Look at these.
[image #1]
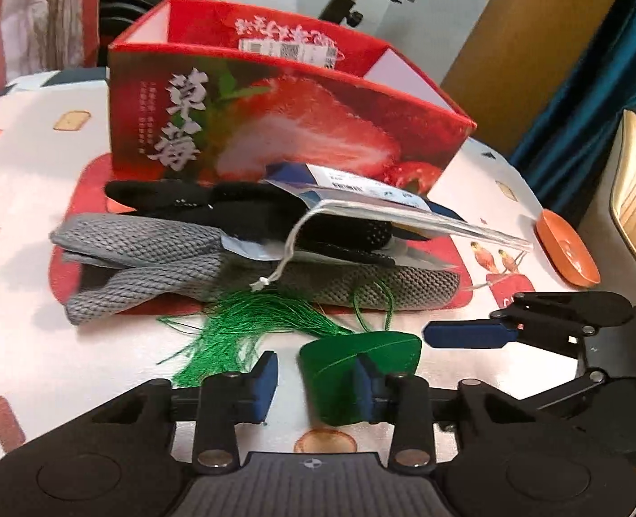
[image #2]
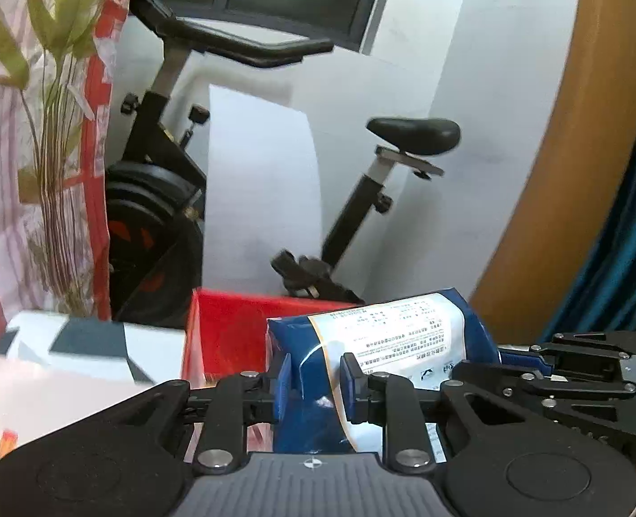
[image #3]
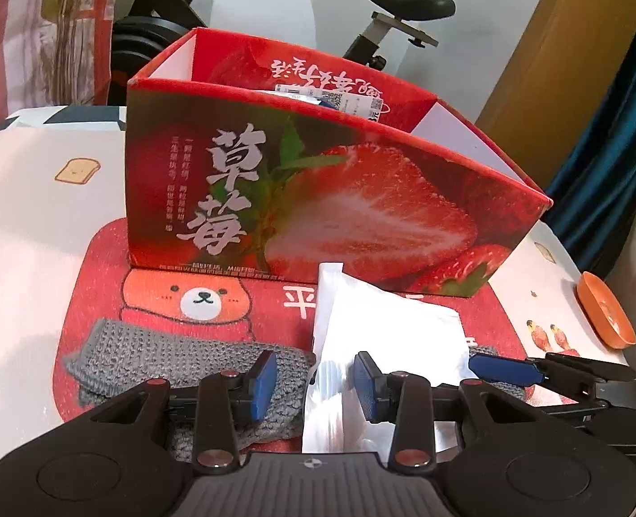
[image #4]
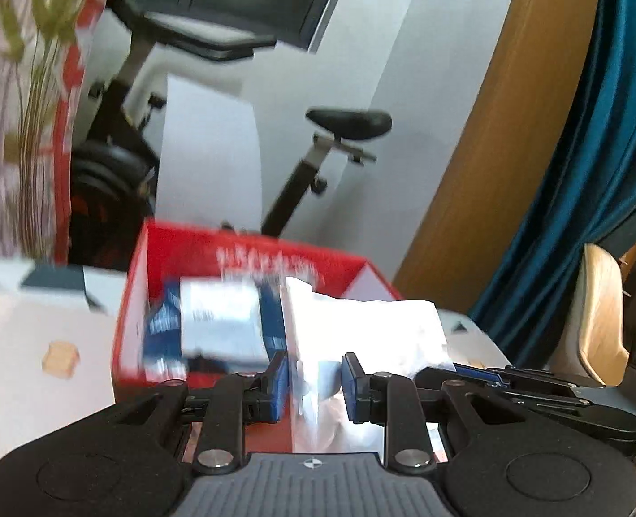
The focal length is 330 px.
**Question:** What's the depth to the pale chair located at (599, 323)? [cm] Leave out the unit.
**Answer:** 54.8

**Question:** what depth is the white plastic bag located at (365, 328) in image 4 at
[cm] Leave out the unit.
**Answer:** 18.3

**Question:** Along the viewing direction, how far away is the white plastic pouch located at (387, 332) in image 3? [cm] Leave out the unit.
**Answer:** 19.1

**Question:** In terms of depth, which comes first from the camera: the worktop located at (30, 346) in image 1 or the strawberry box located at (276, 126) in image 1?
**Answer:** worktop

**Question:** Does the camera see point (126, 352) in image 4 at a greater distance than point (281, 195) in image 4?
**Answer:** No

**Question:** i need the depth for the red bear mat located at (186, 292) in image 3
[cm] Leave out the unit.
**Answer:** 20.8

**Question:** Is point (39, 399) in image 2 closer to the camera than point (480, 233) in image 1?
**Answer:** No

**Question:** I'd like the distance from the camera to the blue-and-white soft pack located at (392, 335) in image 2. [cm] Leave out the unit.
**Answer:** 17.1

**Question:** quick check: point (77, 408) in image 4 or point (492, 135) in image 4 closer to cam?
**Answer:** point (77, 408) in image 4

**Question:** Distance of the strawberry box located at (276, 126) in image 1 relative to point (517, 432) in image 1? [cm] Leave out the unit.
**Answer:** 24.3

